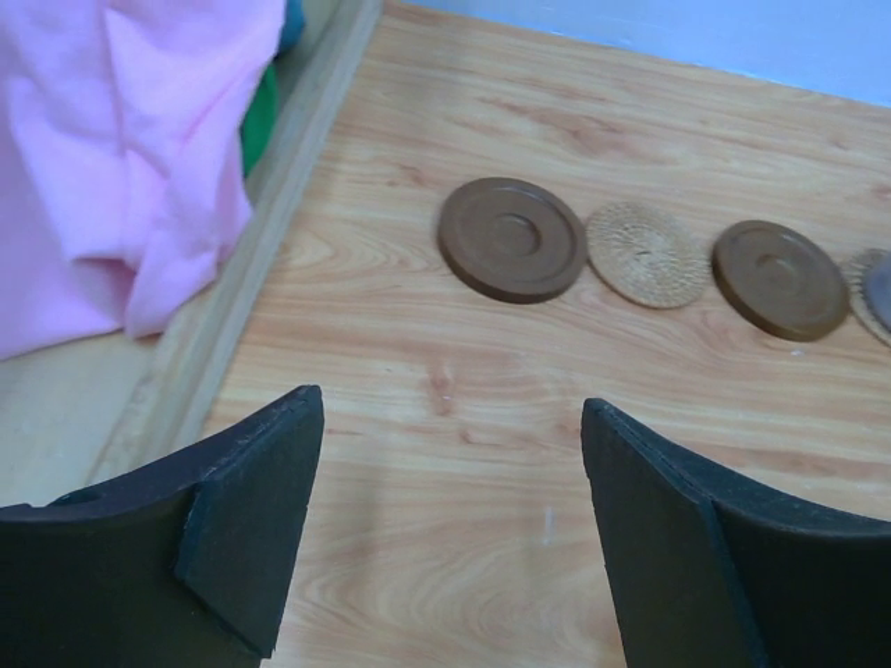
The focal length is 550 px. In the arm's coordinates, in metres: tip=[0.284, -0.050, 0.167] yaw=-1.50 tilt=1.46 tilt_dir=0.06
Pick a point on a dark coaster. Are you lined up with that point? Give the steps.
Dark coaster: pixel (511, 240)
Spot straight below the gripper: (404, 542)
Error right in the picture ≈ 0.060 m
Error up in the picture ≈ 0.209 m
Picture right, in the arm's axes = (cos(yaw), sin(yaw)) = (cos(-1.50), sin(-1.50)) = (0.071, -0.997)
Picture up, in the arm's axes = (-sin(yaw), cos(yaw)) = (0.997, 0.071)
Move = error right · picture right + error up · picture up = 0.060 · (0.071, -0.997) + 0.209 · (0.997, 0.071) = (0.213, -0.045) m
Target = tip + move = (0.284, -0.050) + (0.213, -0.045) = (0.497, -0.095) m
Distance to move = √(0.213² + (-0.045)²) = 0.218 m
Lined up (within 0.02 m)? 0.218 ≥ 0.02, so no
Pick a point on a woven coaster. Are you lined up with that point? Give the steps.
Woven coaster: pixel (645, 253)
Spot straight below the gripper: (404, 542)
Error right in the picture ≈ 0.164 m
Error up in the picture ≈ 0.215 m
Picture right, in the arm's axes = (cos(yaw), sin(yaw)) = (cos(-1.50), sin(-1.50)) = (0.071, -0.997)
Picture up, in the arm's axes = (-sin(yaw), cos(yaw)) = (0.997, 0.071)
Move = error right · picture right + error up · picture up = 0.164 · (0.071, -0.997) + 0.215 · (0.997, 0.071) = (0.226, -0.148) m
Target = tip + move = (0.284, -0.050) + (0.226, -0.148) = (0.510, -0.198) m
Distance to move = √(0.226² + (-0.148)²) = 0.270 m
Lined up (within 0.02 m)? 0.270 ≥ 0.02, so no
